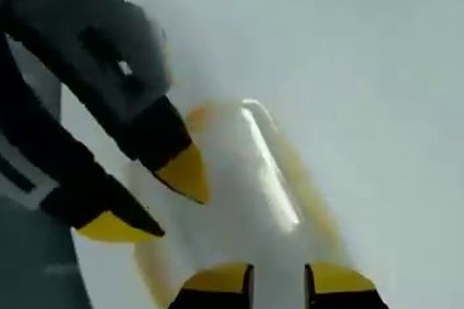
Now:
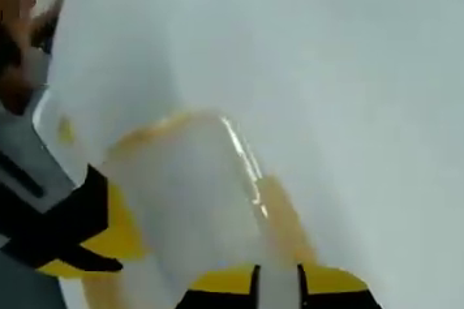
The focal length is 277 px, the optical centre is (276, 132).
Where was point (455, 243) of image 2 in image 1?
out of view
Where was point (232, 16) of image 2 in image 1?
[249, 16]
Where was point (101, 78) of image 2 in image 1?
hidden
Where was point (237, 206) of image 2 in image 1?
[270, 191]
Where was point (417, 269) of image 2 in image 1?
[437, 242]
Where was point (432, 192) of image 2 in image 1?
[444, 171]
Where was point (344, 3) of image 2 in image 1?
[353, 2]
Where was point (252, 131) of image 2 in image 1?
[278, 121]
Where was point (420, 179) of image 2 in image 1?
[433, 159]
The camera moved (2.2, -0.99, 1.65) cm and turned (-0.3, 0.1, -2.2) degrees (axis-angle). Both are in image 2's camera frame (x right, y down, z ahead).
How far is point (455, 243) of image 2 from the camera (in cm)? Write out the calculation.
Match in image 1: out of view, so can't triangulate
Depth ≈ 18.1 cm
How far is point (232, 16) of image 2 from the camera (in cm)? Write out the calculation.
Match in image 1: (249, 16)
Lens distortion: too large to triangulate
Depth ≈ 28.4 cm
